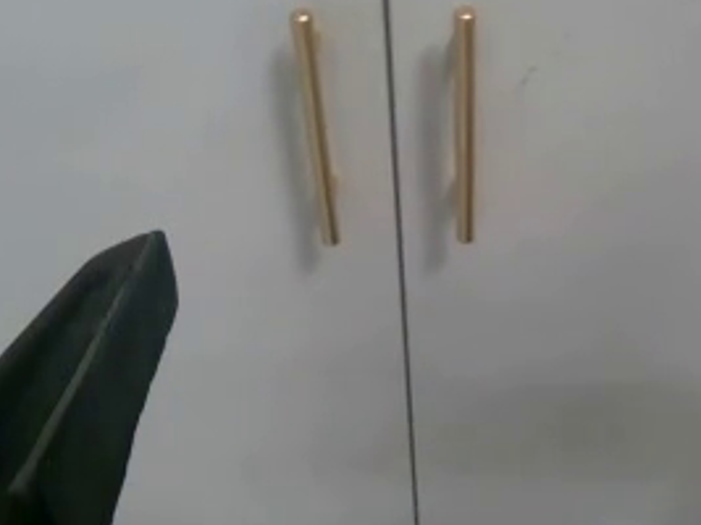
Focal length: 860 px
Please determine how far apart point (211, 19) and the doors at pixel (699, 156) are. [cm] Reply in plain English.
In the real scene, point (211, 19) and the doors at pixel (699, 156) are separated by 30.3 centimetres, point to point.

Please determine how far apart point (662, 177) and point (544, 161) are. [cm] Reply in plain English.
In the real scene, point (662, 177) and point (544, 161) are separated by 7.8 centimetres, point to point.

Please determine how far apart point (3, 261) and point (578, 87) are. [cm] Reply in plain English.
In the real scene, point (3, 261) and point (578, 87) are separated by 40.2 centimetres, point to point.

